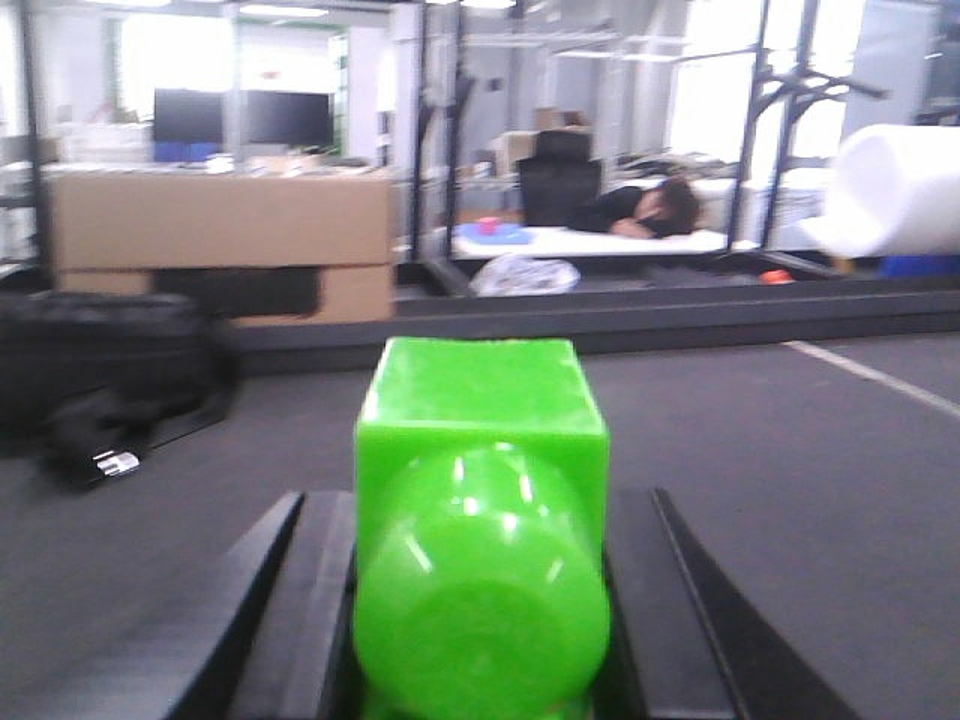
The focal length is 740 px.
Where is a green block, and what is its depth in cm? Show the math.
Location: (480, 428)
Endpoints: (356, 528), (605, 528)
Span in pixels = 605 - 356 = 249 px
True span: about 3.1 cm
Depth = focal length * true span / span in pixels = 740 * 3.1 / 249 = 9.2 cm
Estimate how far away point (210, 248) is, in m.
0.982
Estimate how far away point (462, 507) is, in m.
0.083
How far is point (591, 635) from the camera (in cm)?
8.3
